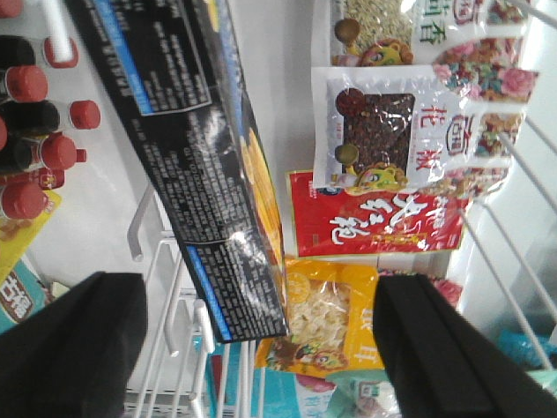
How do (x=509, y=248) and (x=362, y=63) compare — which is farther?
(x=509, y=248)

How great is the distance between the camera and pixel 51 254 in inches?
27.51

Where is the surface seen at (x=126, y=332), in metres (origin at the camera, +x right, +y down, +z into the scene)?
(-0.035, 0.028, 0.100)

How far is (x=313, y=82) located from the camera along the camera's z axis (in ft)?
1.323

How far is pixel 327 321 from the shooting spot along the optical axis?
25.84 inches

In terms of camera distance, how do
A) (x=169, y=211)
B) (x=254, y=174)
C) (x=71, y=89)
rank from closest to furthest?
(x=169, y=211), (x=254, y=174), (x=71, y=89)

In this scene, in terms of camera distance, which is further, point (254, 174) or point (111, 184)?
point (111, 184)

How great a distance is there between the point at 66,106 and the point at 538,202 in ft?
1.926

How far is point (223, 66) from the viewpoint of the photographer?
157 millimetres

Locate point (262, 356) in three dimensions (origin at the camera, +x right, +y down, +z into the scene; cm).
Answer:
(-2.6, 23.3, 69.8)

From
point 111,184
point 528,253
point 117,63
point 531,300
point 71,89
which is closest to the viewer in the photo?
point 117,63

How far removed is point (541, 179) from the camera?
22.04 inches

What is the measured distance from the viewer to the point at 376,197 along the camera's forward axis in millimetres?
530

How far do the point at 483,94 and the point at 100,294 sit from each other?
0.394 meters

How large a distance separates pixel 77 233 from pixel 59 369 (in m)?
0.649

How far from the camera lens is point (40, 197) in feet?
1.244

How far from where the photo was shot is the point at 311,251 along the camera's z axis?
59.8 centimetres

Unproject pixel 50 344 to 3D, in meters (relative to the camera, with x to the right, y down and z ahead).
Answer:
(-0.043, 0.026, 0.083)

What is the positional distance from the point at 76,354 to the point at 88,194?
583 millimetres

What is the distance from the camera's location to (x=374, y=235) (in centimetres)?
56.9

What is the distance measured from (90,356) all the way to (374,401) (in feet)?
0.991

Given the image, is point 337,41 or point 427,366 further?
point 337,41

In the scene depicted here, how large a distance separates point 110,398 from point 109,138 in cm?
50.6
